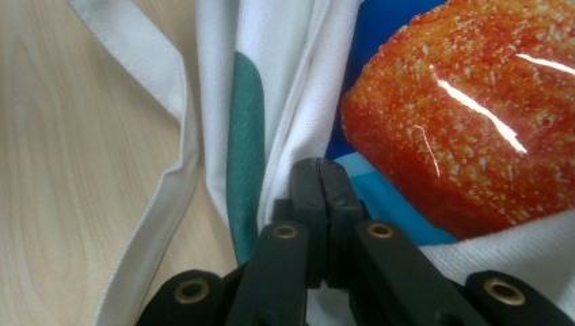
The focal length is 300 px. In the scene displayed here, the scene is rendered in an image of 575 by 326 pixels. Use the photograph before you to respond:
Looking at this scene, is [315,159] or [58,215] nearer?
[315,159]

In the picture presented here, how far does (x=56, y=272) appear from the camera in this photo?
139 millimetres

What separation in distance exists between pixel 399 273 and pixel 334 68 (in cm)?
7.0

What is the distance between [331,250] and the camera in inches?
3.06

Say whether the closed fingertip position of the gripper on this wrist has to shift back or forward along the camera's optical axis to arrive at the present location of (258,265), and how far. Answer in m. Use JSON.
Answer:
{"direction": "back", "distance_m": 0.053}

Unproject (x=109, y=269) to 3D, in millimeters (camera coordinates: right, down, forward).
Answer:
(-84, 51, 139)

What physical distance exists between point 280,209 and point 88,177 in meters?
0.12

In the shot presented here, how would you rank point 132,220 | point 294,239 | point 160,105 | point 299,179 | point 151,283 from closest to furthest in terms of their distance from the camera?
point 294,239 → point 299,179 → point 151,283 → point 132,220 → point 160,105

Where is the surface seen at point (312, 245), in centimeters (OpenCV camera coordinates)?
(0.7, 2.2, 7.8)

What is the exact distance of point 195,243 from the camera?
0.467ft

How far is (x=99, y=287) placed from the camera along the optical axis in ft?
0.45

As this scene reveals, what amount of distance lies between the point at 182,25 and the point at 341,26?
132 mm

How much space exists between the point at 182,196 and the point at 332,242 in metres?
0.10

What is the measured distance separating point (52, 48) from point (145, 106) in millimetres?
79

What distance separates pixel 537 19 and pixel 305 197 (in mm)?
80

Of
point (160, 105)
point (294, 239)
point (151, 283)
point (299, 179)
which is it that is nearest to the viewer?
point (294, 239)

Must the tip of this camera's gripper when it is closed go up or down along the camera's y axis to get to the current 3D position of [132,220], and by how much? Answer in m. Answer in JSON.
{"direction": "down", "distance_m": 0.022}

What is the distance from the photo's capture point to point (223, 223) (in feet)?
0.48

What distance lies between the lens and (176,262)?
0.14 metres

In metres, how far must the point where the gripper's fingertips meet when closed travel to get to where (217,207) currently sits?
0.06

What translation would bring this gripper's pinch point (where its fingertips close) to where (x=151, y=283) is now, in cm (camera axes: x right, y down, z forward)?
(-6.6, 4.4, 1.0)

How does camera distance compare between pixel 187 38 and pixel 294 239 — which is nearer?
pixel 294 239

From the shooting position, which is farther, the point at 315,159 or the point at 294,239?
the point at 315,159

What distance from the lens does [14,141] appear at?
163 millimetres

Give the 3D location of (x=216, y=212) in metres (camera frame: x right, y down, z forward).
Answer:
(-0.035, 0.025, 0.147)

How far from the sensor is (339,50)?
99mm

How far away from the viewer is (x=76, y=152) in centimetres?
16.0
